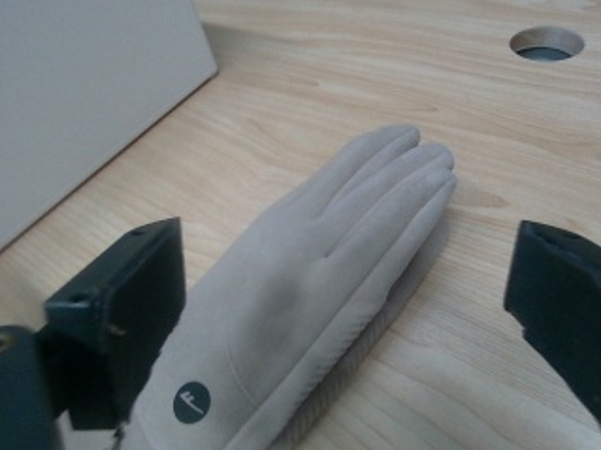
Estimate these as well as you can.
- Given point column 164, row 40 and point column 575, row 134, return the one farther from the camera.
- Point column 164, row 40.
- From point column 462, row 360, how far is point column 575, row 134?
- 16.3 cm.
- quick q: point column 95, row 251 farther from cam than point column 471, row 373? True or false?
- True.
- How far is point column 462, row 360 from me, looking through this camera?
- 17.6 cm.
